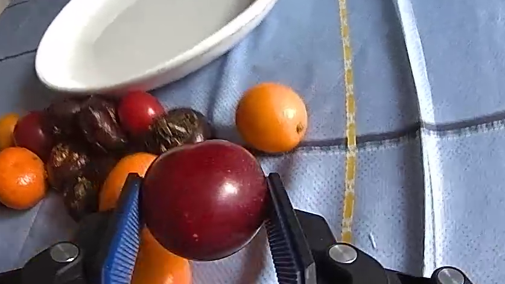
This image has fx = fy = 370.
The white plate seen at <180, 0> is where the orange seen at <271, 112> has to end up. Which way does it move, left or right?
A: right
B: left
B
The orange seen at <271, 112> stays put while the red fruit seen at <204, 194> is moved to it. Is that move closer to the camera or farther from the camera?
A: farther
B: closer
A
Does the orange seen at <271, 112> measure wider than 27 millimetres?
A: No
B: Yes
B
